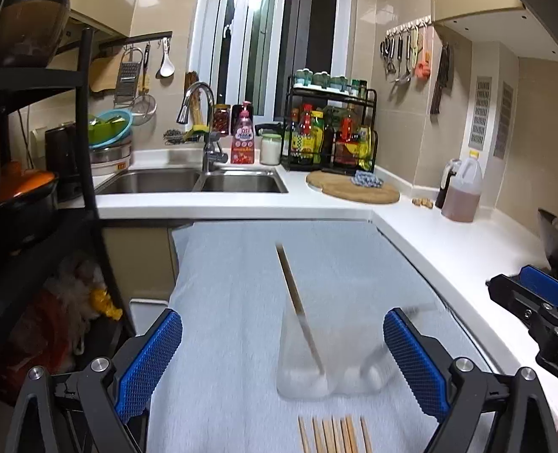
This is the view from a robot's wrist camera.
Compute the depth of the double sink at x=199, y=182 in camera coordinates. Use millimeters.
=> 931 mm
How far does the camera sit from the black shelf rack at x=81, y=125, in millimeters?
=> 480 mm
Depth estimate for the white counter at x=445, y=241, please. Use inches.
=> 22.9 in
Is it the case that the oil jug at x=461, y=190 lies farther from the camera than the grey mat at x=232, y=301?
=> Yes
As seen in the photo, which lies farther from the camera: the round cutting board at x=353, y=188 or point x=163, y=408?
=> The round cutting board at x=353, y=188
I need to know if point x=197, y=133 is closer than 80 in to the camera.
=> Yes
